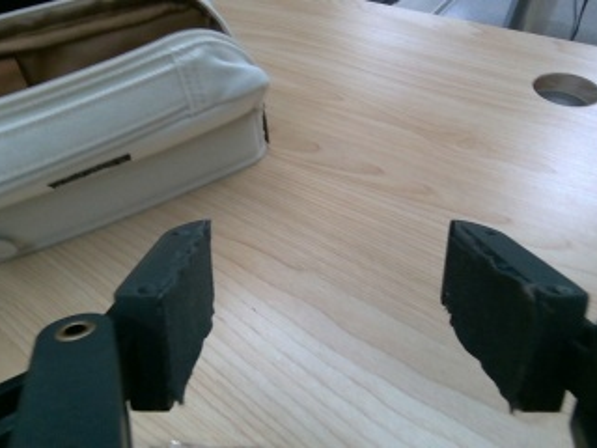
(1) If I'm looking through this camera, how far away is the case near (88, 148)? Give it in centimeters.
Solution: 17.7 cm.
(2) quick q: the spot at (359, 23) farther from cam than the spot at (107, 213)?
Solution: Yep.
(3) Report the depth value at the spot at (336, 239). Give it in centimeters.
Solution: 24.0 cm.
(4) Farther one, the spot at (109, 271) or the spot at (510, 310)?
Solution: The spot at (109, 271).
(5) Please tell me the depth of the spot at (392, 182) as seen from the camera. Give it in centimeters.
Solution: 26.8 cm.
